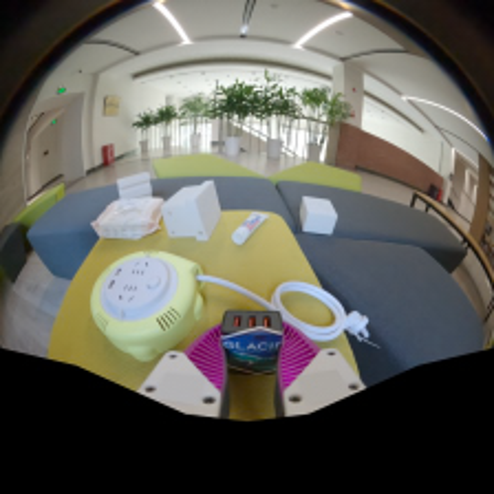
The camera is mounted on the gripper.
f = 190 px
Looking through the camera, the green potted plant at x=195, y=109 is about 173.8 inches away.
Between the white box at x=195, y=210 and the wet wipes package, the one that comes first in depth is the wet wipes package.
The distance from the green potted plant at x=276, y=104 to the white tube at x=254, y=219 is 151.1 inches.
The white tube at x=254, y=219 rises 0.9 inches from the tabletop.
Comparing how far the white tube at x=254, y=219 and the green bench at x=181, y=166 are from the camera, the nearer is the white tube.
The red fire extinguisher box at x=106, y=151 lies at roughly 133.8 inches from the camera.
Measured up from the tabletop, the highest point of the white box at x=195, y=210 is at 3.1 inches.
